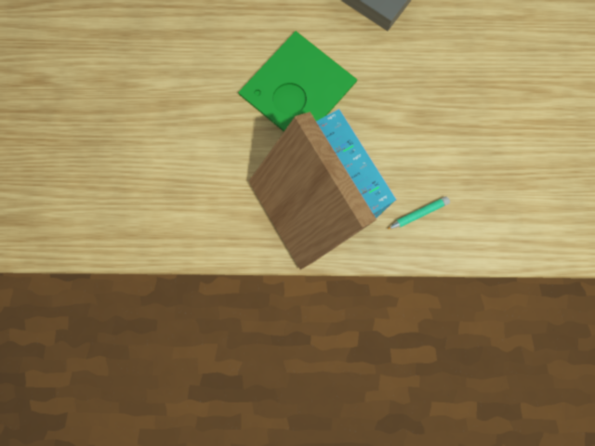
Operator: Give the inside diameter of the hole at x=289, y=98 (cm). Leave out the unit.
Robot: 4.8
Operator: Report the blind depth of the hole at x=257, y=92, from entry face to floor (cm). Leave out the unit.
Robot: 0.4
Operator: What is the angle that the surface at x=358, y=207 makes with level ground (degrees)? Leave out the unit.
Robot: 29
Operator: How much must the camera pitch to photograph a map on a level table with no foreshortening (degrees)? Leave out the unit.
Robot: 9
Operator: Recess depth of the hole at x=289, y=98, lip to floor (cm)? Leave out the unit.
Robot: 0.6
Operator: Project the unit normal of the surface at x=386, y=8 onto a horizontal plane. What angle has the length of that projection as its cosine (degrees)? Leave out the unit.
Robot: 90
